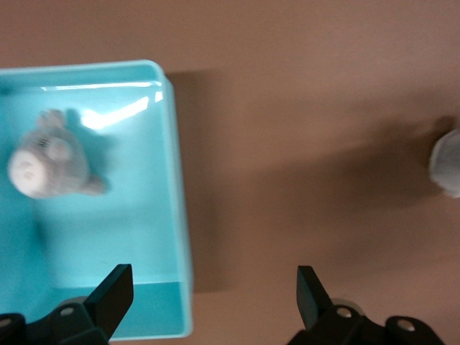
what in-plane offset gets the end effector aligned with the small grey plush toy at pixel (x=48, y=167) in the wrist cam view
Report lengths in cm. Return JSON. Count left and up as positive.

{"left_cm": 19.6, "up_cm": 5.9}

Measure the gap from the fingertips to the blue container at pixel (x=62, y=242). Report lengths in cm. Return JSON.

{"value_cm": 35.2}

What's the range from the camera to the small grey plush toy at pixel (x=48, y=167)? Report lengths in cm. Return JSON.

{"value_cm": 31.0}

